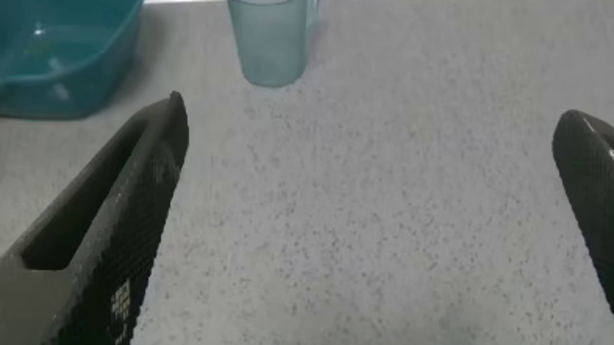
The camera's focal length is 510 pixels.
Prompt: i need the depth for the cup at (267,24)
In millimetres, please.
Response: 492 mm

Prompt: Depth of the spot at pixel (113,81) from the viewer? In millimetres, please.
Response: 532 mm

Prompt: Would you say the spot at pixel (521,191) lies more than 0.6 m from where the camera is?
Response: No

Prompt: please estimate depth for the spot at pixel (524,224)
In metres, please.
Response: 0.430 m

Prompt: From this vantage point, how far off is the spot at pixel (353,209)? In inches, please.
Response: 17.6 in

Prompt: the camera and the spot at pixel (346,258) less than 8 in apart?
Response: No

